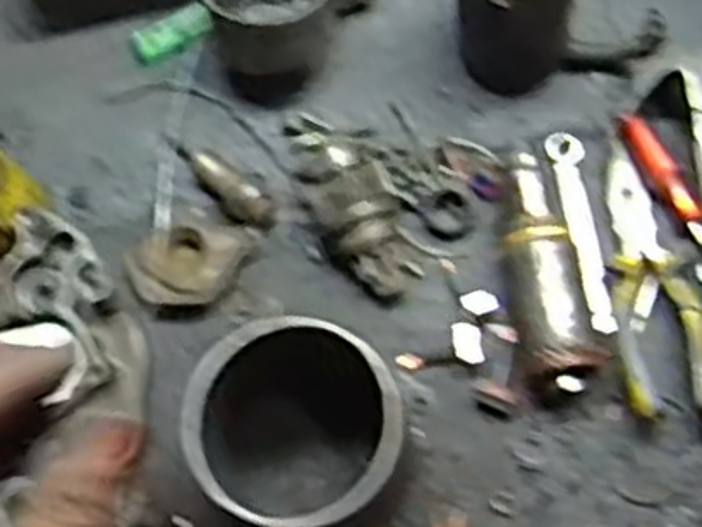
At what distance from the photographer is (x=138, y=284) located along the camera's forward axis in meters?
0.709

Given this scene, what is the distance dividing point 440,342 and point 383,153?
0.430 feet

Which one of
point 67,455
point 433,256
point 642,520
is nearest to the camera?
point 67,455

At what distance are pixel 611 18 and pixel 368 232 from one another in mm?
242

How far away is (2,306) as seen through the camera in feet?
2.280

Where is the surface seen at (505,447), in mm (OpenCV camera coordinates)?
(92, 110, 669)

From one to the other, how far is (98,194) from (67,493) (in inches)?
18.33

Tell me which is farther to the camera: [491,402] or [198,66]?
[198,66]

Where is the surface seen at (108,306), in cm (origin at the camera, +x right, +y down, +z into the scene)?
(-14.5, 2.6, 68.9)

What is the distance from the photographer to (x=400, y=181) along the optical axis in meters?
0.723

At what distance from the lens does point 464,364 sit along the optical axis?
67.8cm

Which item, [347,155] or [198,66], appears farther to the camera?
[198,66]

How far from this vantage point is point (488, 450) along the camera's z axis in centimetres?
67.1

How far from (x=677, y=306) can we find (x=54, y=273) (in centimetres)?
37.1

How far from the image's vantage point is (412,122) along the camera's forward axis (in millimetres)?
746

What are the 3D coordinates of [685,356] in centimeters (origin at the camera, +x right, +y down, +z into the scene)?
(19.9, 5.5, 65.8)

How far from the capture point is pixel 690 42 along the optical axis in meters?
0.734

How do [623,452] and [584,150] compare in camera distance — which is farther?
[584,150]

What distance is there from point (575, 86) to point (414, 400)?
24.3cm

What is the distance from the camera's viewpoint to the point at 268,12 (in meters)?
0.756

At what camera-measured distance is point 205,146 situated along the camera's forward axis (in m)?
0.752

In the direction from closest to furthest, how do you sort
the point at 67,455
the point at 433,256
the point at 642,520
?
1. the point at 67,455
2. the point at 642,520
3. the point at 433,256

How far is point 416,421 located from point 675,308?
171mm
